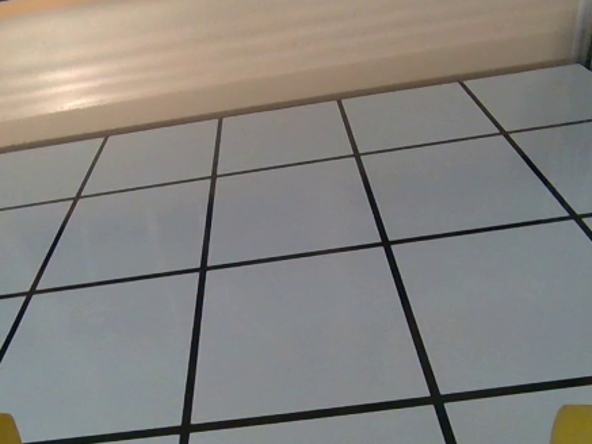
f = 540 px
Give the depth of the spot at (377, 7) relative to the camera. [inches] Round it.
18

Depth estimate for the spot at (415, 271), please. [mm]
269

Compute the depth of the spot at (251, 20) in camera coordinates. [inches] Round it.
18

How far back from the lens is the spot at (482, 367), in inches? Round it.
9

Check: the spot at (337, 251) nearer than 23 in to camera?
Yes.

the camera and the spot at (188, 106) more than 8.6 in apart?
Yes.

